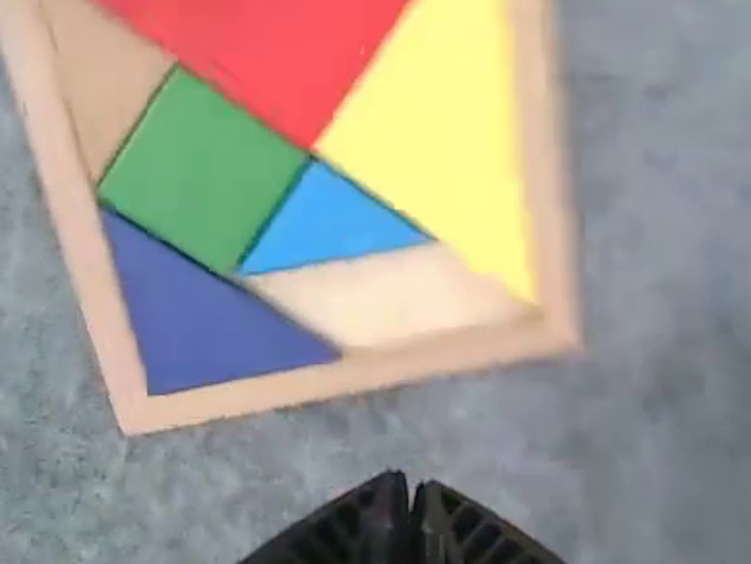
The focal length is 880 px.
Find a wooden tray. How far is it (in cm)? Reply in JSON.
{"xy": [548, 134], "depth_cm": 23.2}
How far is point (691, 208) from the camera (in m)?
0.25
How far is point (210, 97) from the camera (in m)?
0.21
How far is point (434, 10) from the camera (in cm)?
21.5
